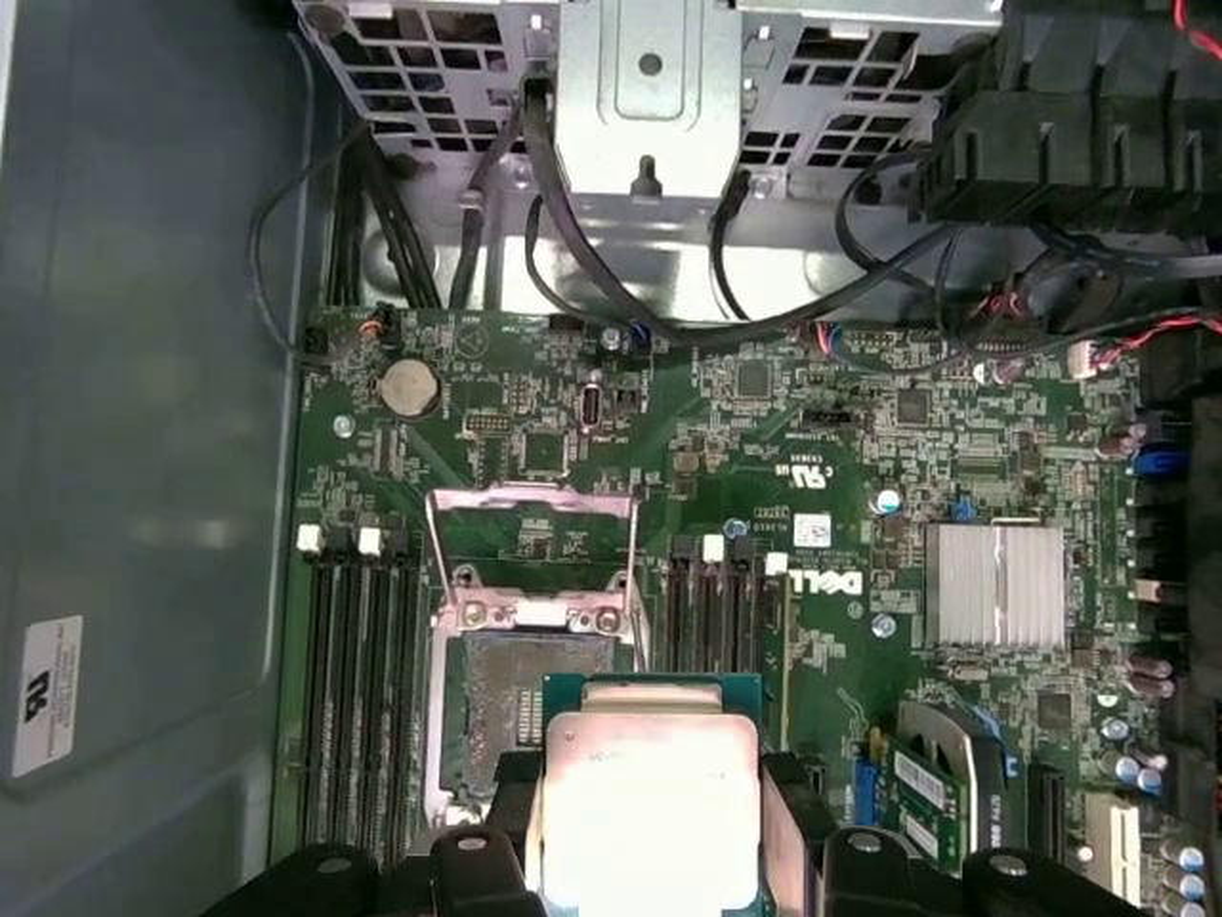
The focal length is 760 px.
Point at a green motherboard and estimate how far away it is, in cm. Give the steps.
Pixel: (787, 469)
Edge pixels: (288, 581), (1132, 607)
Size in the image = sqrt((1132 - 288)^2 + (607 - 581)^2) = 844 px
True size ≈ 30.0 cm
Distance from the camera = focal length * true size / size in the image = 760 * 30.0 / 844 = 27.0 cm
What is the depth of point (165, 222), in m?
0.182
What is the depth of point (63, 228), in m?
0.144
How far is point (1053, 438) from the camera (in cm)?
27.3
